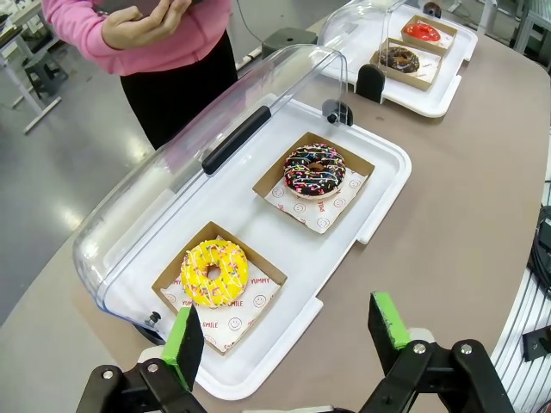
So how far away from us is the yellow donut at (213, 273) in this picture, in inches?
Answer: 16.6in or so.
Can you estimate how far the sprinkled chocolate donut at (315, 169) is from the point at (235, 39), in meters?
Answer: Straight line: 2.309m.
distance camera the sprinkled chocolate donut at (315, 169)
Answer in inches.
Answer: 17.9in, roughly.
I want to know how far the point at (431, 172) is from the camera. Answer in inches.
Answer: Estimated at 18.8in.
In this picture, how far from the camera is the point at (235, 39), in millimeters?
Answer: Depth: 2286mm.
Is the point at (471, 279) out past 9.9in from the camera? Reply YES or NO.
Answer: YES.
